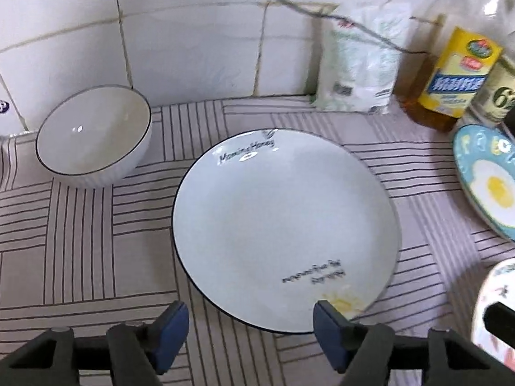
Query: i need the depth for the striped mat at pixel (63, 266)
(Unit: cm)
Result: About 27.8cm.
Query: i need the depth for the large white plate at pixel (284, 230)
(Unit: cm)
Result: About 29.2cm.
Query: i need the depth for the blue egg plate at pixel (501, 185)
(Unit: cm)
Result: About 36.4cm.
Query: Judging by the image, how wide do you think the large white plate at pixel (284, 230) is, in cm?
Result: About 19.5cm.
Query: From the blue egg plate at pixel (501, 185), how far is the striped mat, in cm?
Result: About 53.3cm.
